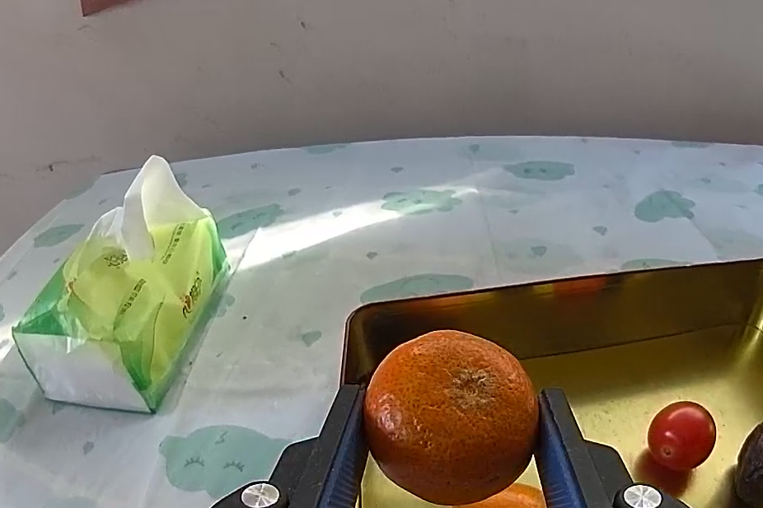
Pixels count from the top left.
- If a tool sweeps the tangerine at (x=448, y=403) leftward in the camera image, does the tangerine at (x=448, y=403) get closer to the red tomato at (x=682, y=432)?
- No
- If a person has spotted the tangerine at (x=448, y=403), is looking leftward in the picture the right advice for finding the red tomato at (x=682, y=432)?
- No
- After exchanging the positions of the tangerine at (x=448, y=403) and the red tomato at (x=682, y=432), would the camera see the red tomato at (x=682, y=432) as the more distant of the two?
- No
- Would the tangerine at (x=448, y=403) need a longer hook than the red tomato at (x=682, y=432) to pull it in to the camera?
- No
